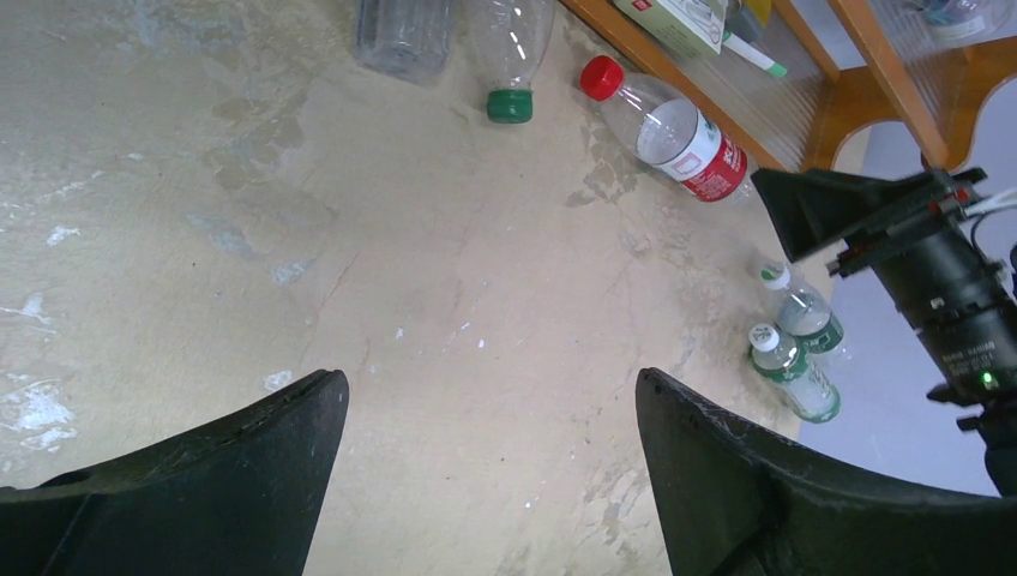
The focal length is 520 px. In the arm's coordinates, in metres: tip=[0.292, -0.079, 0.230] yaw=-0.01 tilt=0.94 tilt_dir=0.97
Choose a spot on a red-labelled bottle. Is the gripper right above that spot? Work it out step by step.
Red-labelled bottle: pixel (659, 125)
Where the gripper would land: (288, 301)
Gap right in the image ≈ 0.280 m
Gap up in the image ≈ 0.132 m
Image right, in the arm's axes = (cos(yaw), sin(yaw)) = (cos(-0.01), sin(-0.01)) = (1.000, -0.010)
Image up, in the arm's axes = (-sin(yaw), cos(yaw)) = (0.010, 1.000)
Move = gap right * image right + gap up * image up = 0.280 * (1.000, -0.010) + 0.132 * (0.010, 1.000) = (0.281, 0.129) m
Target = tip + move = (0.292, -0.079) + (0.281, 0.129) = (0.573, 0.050) m
Distance to move = sqrt(0.281^2 + 0.129^2) = 0.309 m
Lined up (within 0.02 m)? 0.309 >= 0.02, so no
